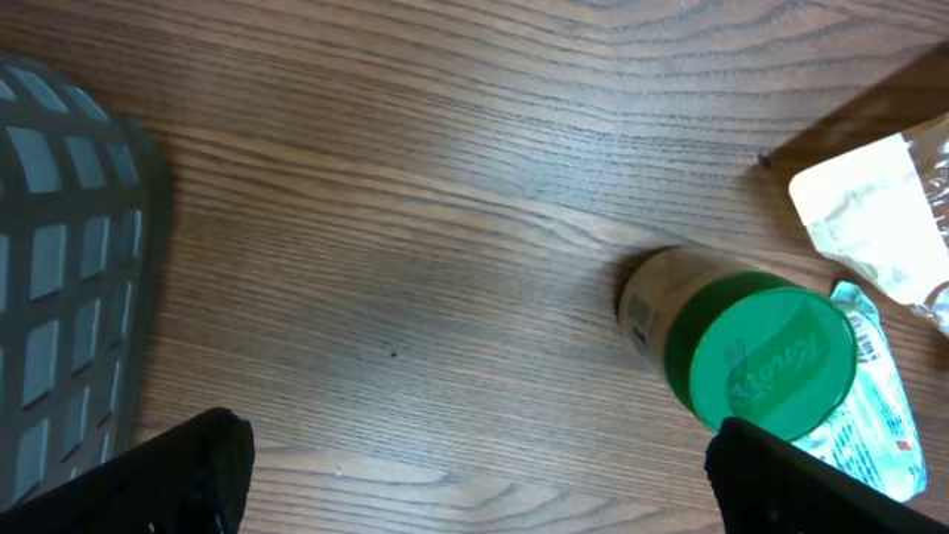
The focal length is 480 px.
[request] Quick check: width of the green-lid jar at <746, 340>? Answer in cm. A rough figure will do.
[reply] about 6 centimeters
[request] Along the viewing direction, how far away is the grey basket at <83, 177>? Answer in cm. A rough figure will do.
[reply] about 16 centimeters
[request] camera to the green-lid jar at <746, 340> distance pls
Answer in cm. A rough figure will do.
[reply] about 18 centimeters
